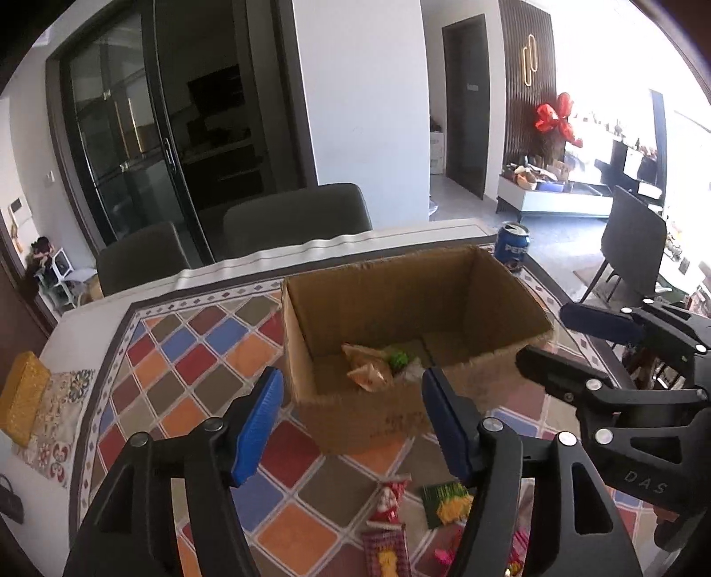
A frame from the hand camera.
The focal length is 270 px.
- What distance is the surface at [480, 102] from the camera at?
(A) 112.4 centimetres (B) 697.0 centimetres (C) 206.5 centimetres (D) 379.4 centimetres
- C
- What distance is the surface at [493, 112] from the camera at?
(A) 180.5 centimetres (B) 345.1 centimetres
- A
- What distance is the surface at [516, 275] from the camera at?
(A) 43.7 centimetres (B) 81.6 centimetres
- A
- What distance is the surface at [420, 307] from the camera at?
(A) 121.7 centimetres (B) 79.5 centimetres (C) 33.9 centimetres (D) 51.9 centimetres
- C
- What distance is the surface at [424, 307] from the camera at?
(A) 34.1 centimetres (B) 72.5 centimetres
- A
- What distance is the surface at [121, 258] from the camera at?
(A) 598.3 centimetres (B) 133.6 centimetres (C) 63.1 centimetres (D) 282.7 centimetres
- C
